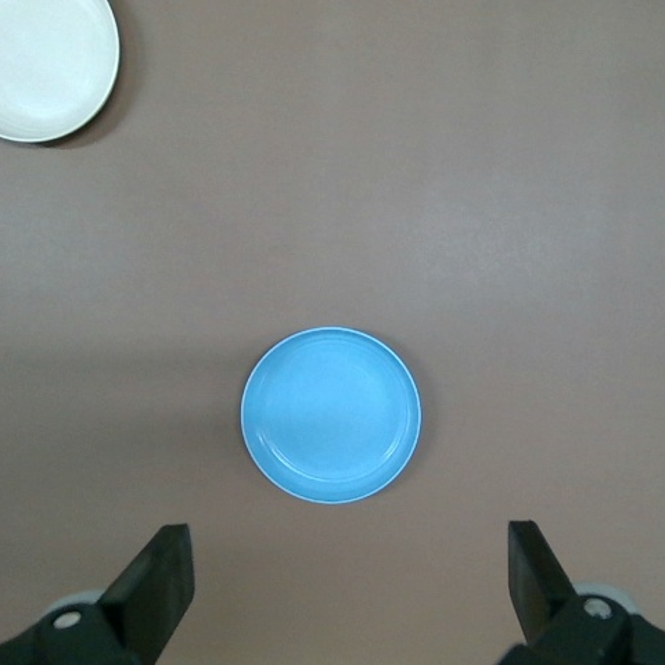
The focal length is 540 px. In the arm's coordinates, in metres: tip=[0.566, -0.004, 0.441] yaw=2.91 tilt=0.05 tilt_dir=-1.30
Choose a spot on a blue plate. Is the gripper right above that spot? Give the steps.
Blue plate: pixel (331, 414)
Going straight down, the gripper lands at: (383, 360)
Error right in the image ≈ -0.058 m
Error up in the image ≈ -0.062 m
Image right, in the arm's axes = (cos(yaw), sin(yaw)) = (cos(2.91), sin(2.91)) = (-0.973, 0.230)
Image up, in the arm's axes = (-sin(yaw), cos(yaw)) = (-0.230, -0.973)
Move = error right · image right + error up · image up = -0.058 · (-0.973, 0.230) + (-0.062) · (-0.230, -0.973) = (0.071, 0.047) m
New position = tip + move = (0.566, -0.004) + (0.071, 0.047) = (0.637, 0.043) m
Distance to move = √(0.071² + 0.047²) = 0.085 m
Lined up (within 0.02 m)? 0.085 ≥ 0.02, so no
